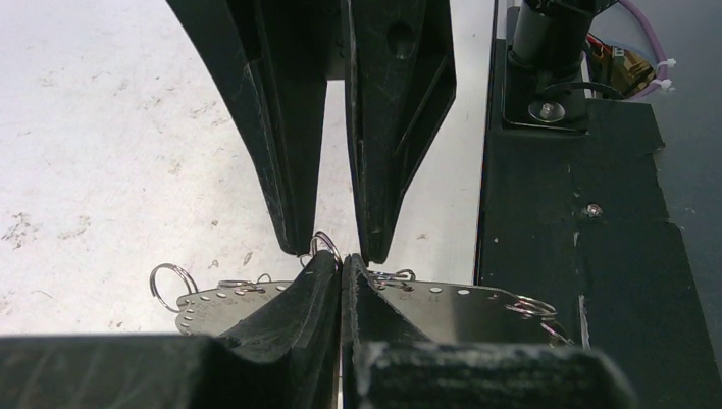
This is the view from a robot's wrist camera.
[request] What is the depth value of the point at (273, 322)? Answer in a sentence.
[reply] That's 84 mm.
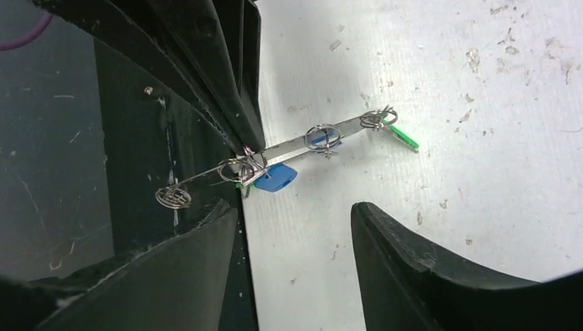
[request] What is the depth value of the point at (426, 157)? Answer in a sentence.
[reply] That's 310 mm.
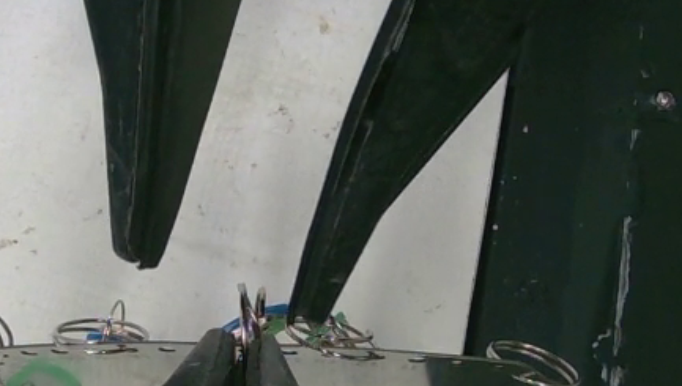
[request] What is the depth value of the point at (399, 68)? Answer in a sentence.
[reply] That's 111 mm.
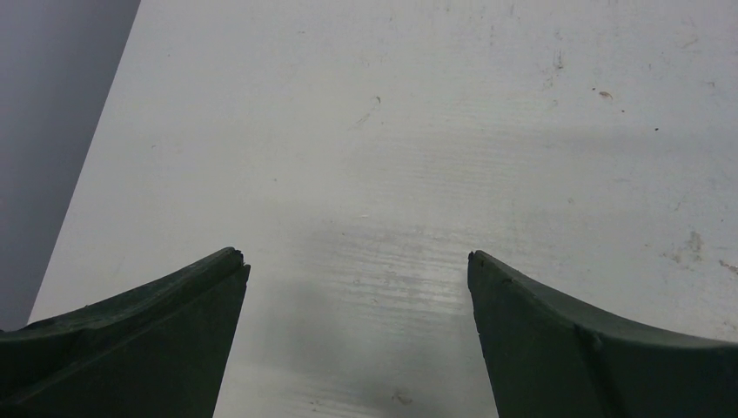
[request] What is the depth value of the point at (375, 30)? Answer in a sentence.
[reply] That's 229 mm.
